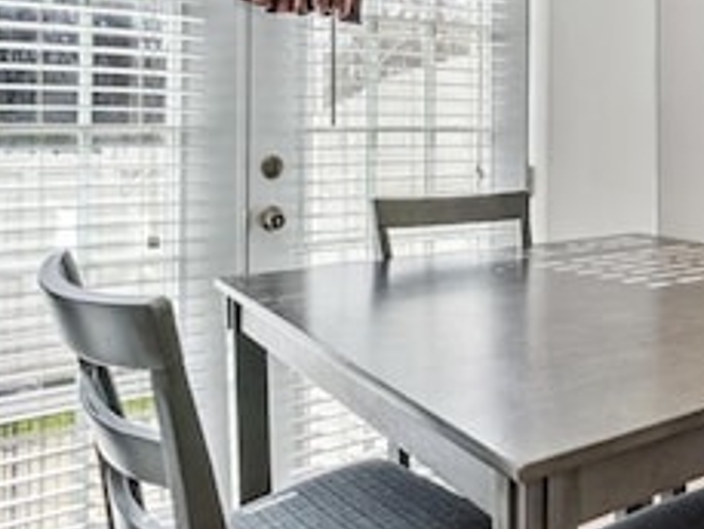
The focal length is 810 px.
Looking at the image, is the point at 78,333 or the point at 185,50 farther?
the point at 185,50

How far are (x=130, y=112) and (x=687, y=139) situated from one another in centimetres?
194

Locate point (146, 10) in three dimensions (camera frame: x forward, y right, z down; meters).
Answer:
(2.29, -0.50, -0.67)

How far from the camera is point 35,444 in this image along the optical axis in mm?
2349

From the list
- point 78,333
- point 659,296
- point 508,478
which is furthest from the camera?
point 659,296

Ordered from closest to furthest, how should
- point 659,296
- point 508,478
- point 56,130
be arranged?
point 508,478
point 659,296
point 56,130

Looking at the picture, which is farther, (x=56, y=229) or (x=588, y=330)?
(x=56, y=229)

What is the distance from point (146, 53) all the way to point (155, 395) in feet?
4.75

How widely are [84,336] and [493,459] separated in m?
0.54

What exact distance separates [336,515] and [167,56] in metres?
1.38

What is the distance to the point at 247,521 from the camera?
1.50 meters

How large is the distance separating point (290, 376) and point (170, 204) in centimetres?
61

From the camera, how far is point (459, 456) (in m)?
0.99

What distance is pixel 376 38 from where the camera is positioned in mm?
2522

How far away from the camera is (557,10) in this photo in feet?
8.98

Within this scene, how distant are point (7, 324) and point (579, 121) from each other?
69.8 inches

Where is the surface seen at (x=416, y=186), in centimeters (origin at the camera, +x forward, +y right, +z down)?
(265, 22, -25)

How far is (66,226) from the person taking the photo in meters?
2.31

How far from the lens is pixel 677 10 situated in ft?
9.50

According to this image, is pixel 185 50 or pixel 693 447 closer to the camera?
pixel 693 447

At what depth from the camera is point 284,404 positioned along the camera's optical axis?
2608 millimetres

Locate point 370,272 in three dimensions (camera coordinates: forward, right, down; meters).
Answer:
(1.93, 0.06, 0.01)

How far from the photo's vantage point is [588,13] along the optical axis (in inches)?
110
